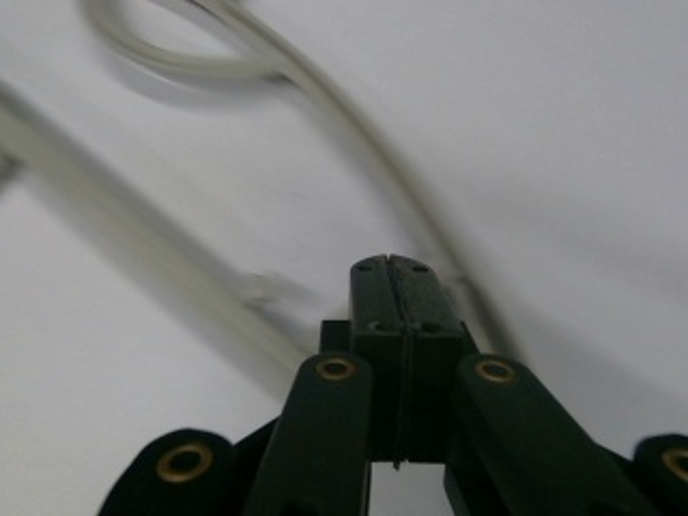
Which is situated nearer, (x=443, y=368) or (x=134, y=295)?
(x=443, y=368)

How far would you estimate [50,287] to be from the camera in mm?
160

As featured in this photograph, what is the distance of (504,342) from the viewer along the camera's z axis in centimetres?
14.2

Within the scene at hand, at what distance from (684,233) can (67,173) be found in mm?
219

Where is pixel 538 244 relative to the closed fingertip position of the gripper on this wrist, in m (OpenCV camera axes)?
(0.056, -0.011, 0.041)

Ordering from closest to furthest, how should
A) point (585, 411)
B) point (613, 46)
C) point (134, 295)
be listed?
point (585, 411) < point (134, 295) < point (613, 46)

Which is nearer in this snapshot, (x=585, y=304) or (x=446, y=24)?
(x=585, y=304)

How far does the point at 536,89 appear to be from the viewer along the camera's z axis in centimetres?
17.8

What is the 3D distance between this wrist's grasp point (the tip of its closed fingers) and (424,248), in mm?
49

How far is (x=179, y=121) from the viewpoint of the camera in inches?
7.23

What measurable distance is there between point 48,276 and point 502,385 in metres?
0.158

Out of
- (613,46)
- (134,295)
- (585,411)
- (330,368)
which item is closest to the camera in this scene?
(330,368)

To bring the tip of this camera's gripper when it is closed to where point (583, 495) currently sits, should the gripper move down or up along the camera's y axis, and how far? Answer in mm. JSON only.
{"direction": "down", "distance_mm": 18}

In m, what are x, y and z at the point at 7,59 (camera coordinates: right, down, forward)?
(-0.148, -0.087, 0.202)

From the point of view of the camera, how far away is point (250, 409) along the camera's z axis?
0.140 meters

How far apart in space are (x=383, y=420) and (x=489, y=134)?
129 millimetres

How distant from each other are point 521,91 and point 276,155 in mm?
96

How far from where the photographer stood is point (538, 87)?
7.00 inches

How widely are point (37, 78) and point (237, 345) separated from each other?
0.150 m

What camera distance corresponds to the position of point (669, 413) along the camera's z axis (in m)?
0.131

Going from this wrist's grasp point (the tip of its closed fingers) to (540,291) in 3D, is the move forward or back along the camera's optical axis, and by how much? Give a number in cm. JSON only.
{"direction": "forward", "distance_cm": 3.5}

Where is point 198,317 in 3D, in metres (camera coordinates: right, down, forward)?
(-0.047, 0.019, 0.153)

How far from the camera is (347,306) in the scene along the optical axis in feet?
0.494

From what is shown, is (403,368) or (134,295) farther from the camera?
(134,295)

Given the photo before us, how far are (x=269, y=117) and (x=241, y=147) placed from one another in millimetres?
17

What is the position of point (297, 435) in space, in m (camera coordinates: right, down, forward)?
(-0.006, 0.021, 0.056)

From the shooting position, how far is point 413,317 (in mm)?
79
